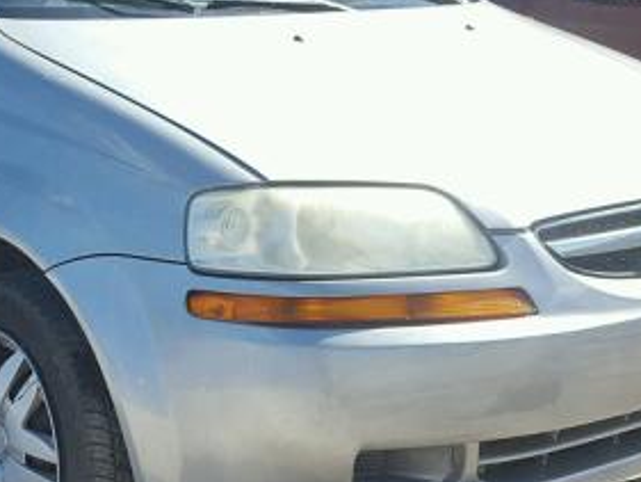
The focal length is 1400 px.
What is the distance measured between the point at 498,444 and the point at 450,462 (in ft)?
0.33

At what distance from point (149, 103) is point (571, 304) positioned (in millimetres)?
861

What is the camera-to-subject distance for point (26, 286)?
2754mm

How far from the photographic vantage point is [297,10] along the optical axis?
334cm

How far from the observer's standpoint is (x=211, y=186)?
2480 mm

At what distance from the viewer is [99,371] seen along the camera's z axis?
265cm

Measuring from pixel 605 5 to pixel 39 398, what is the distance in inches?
134

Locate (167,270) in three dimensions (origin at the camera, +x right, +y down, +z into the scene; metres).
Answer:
(-0.27, 0.05, 2.48)

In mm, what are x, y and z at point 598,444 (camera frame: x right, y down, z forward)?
(529, 388, 2759)

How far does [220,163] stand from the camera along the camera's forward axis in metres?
2.51

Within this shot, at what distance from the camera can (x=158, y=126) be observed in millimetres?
2587

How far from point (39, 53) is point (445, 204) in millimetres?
911

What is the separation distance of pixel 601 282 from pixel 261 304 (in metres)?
0.65

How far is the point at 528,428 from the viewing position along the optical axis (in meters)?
2.55

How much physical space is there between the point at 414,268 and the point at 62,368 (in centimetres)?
70

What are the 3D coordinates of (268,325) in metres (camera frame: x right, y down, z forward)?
(-0.09, 0.15, 2.43)

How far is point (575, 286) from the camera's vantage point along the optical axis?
2.60m

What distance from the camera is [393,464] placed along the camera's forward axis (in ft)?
8.45
